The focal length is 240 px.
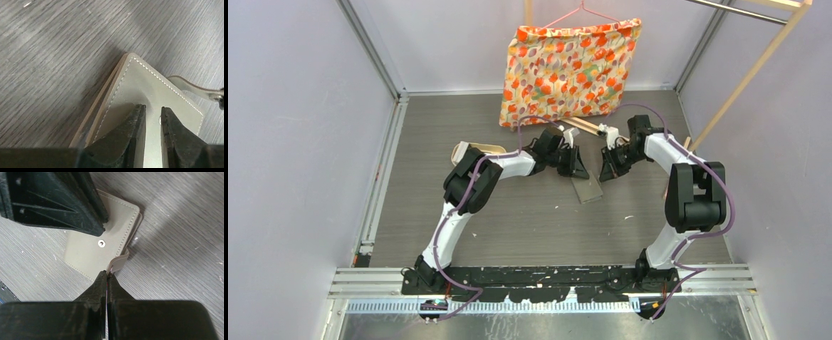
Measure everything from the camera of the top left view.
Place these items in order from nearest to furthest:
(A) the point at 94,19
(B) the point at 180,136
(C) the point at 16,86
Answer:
(B) the point at 180,136 → (C) the point at 16,86 → (A) the point at 94,19

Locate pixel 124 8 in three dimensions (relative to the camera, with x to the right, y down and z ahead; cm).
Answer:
(0.9, -4.9, 15.2)

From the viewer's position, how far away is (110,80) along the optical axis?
151mm

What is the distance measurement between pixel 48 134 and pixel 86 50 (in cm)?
4.9

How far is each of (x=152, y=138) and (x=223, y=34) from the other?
165 millimetres

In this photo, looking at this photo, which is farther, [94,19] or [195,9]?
[195,9]

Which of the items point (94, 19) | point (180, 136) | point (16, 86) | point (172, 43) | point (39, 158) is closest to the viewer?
point (39, 158)

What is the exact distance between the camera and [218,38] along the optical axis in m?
0.248

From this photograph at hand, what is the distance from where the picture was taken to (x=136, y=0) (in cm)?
15.8

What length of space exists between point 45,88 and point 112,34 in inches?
2.06

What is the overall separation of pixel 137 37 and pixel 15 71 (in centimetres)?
8.2

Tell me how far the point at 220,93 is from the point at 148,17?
0.073m

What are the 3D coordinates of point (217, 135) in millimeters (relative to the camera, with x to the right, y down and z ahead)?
(131, 66, 281)

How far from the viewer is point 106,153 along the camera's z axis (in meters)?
0.075

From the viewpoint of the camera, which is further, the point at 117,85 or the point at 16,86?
the point at 117,85

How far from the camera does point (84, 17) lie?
0.135m

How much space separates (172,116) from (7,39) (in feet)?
0.271

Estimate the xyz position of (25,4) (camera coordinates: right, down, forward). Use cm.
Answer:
(-3.8, -3.6, 11.4)

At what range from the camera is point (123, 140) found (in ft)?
0.286

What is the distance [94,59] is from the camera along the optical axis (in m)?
0.143

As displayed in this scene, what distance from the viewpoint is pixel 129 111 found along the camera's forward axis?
14.8cm

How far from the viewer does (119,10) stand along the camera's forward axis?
5.90 inches

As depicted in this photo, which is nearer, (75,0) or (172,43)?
(75,0)
